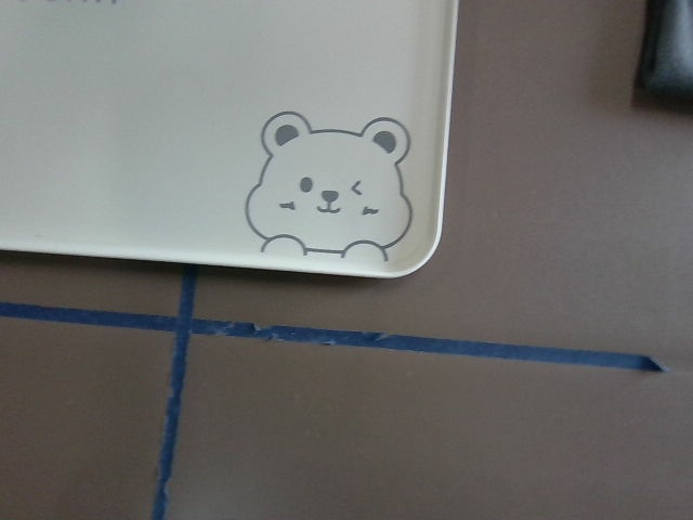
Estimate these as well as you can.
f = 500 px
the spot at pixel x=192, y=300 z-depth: 0.339 metres
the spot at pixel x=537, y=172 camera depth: 0.344 metres
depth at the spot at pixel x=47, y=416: 0.333 metres
